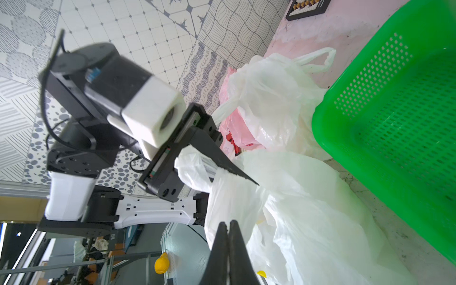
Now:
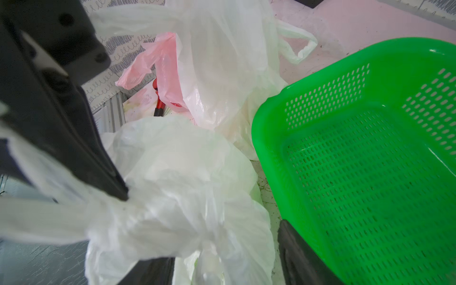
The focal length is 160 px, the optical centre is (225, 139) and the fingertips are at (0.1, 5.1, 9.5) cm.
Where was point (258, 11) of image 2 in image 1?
[280, 67]
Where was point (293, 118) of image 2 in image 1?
[349, 109]
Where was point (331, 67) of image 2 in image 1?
[359, 55]
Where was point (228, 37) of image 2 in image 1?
[269, 91]
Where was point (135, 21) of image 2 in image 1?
[220, 115]
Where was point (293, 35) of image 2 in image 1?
[312, 58]
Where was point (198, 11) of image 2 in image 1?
[247, 89]
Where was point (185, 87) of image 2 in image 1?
[253, 130]
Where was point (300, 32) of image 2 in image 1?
[317, 54]
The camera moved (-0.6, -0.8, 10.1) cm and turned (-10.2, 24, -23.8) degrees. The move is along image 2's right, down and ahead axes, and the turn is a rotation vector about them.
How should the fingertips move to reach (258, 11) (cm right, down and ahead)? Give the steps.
Same point in image 1: (280, 67)
Lens distortion: small
With the camera's turn undone = (280, 67) rotated by (10.2, -24, 23.8) degrees = (244, 54)
Disparity in y = 54 − 11 = 43 px
Pixels from centre = 54 − 139 = -85 px
Depth = (focal length × move down − pixels from centre × move ahead) ÷ disparity = (160 × (-0.8) − (-85) × 10.1) ÷ 43 = (-128 − (-858.5)) ÷ 43 = 730.5 ÷ 43 = 17.0 cm
Right of the camera ≈ 3.5 cm
Down from the camera ≈ -12.7 cm
Offset = (right, down, depth) − fingertips = (3.5, -12.7, 17.0) − (0.1, 5.1, 9.5) = (3.4, -17.8, 7.5) cm
Between the fingers? no
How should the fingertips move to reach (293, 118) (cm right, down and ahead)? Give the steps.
Same point in image 1: (349, 109)
Lens distortion: small
With the camera's turn undone = (349, 109) rotated by (10.2, -24, 23.8) degrees = (273, 120)
Disparity in x = 273 − 293 = -20 px
Pixels from centre = 273 − 225 = 48 px
Depth = (focal length × move right − pixels from centre × move ahead) ÷ disparity = (160 × (-0.6) − 48 × 10.1) ÷ (-20) = (-96 − 484.8) ÷ (-20) = -580.8 ÷ (-20) = 29.0 cm
Right of the camera ≈ 12.3 cm
Down from the camera ≈ -3.5 cm
Offset = (right, down, depth) − fingertips = (12.3, -3.5, 29.0) − (0.1, 5.1, 9.5) = (12.2, -8.6, 19.5) cm
Between the fingers? no
